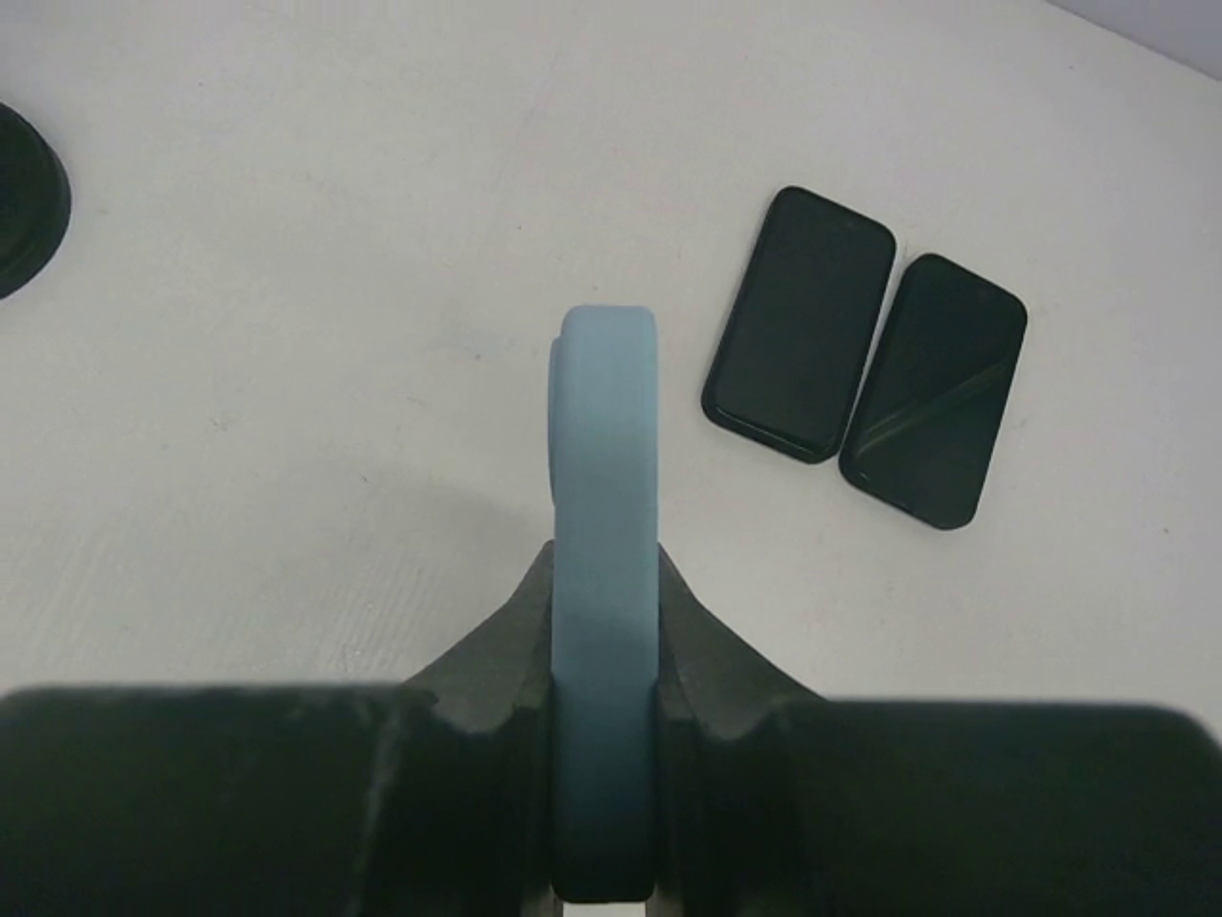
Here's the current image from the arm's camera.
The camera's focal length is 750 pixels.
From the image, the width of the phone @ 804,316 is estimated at 0.076 meters.
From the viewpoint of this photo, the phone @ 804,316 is 0.396 meters away.
